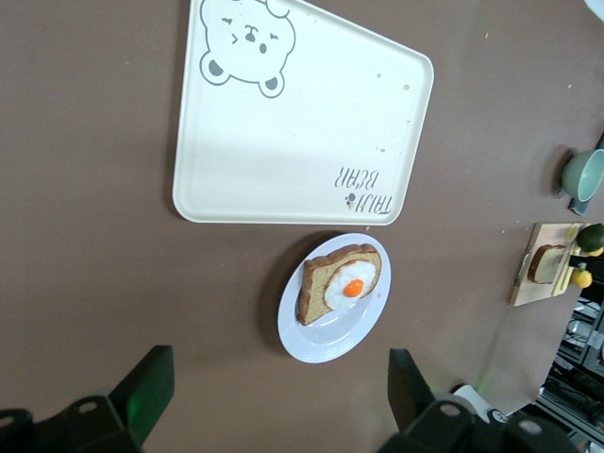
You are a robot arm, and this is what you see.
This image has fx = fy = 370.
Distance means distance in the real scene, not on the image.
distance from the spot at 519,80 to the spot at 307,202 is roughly 527 mm
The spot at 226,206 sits 448 mm from the camera.
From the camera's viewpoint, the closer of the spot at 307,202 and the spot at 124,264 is the spot at 124,264.
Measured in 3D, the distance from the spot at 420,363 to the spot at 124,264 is 685 mm.
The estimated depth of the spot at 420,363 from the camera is 832 mm.
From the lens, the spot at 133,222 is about 396 mm away.
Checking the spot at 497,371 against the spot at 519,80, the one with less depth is the spot at 519,80.
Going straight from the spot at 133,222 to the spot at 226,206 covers 106 mm.
